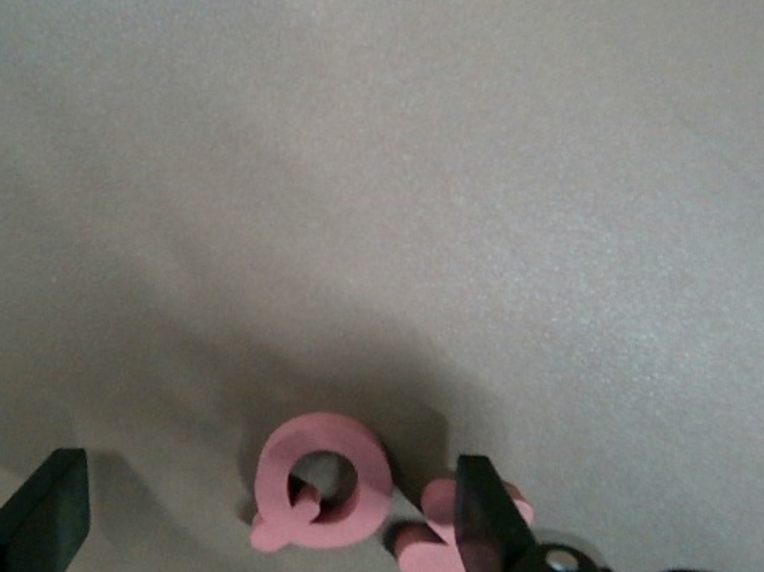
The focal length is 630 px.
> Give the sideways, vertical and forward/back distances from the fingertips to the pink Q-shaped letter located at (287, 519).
right 0.2 inches; down 0.0 inches; back 0.7 inches
